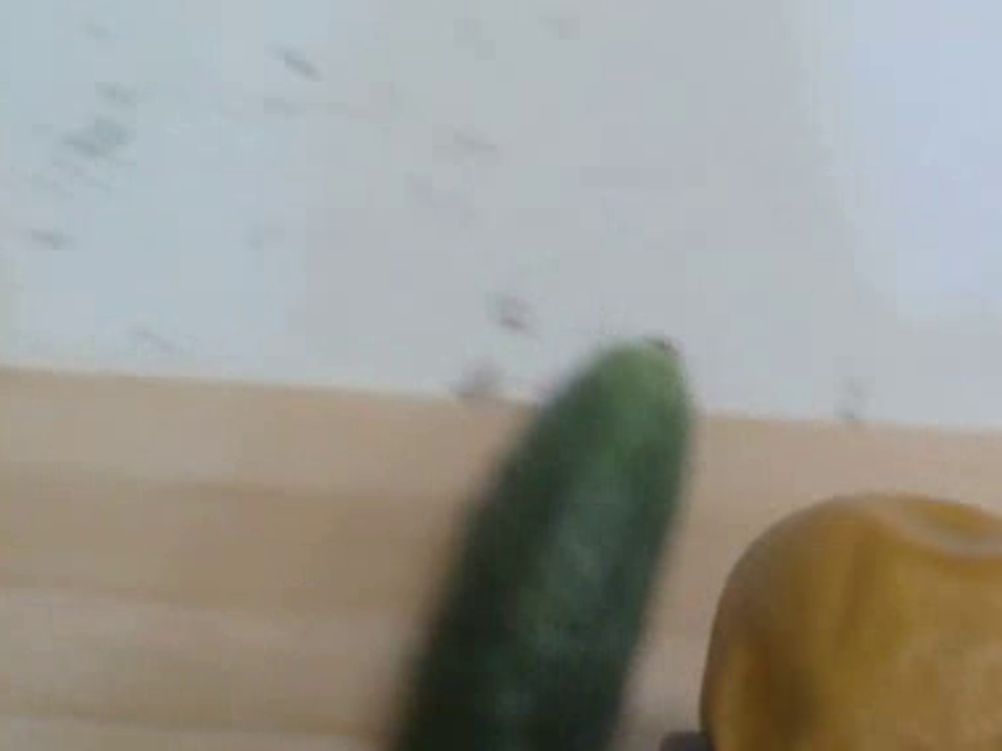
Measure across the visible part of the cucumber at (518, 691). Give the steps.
Actual size ≈ 3.9 cm
Opposite edges: (414, 659), (618, 722)
Size in pixels = √((618 − 414)² + (722 − 659)²) = 214 px
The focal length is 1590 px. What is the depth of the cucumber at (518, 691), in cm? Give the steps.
Depth = focal length × actual size ÷ size in pixels = 1590 × 3.9 ÷ 214 = 29.0 cm
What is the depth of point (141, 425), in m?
0.340
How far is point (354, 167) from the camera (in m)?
0.371
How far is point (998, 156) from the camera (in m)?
0.373
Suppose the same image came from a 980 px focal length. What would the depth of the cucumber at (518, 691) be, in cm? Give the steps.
Depth = focal length × actual size ÷ size in pixels = 980 × 3.9 ÷ 214 = 17.9 cm
